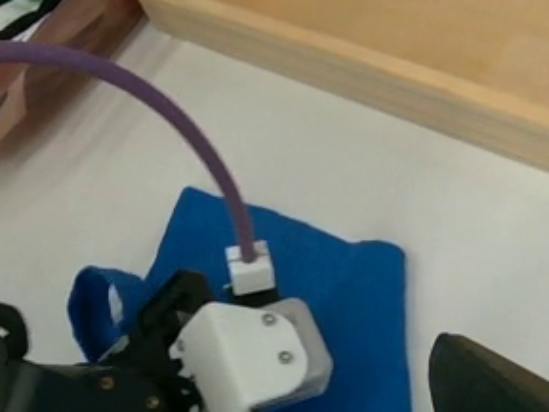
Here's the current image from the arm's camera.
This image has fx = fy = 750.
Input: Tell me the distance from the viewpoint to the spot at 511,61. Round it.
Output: 56 cm.
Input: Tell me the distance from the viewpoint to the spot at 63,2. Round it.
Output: 59 cm.
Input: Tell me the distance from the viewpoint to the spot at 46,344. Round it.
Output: 56 cm.
